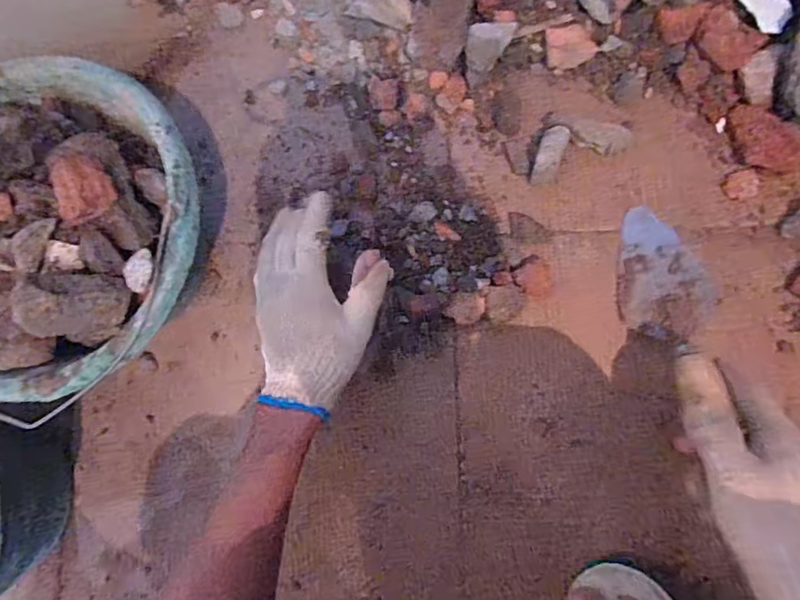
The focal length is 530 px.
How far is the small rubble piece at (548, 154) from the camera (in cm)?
53.2
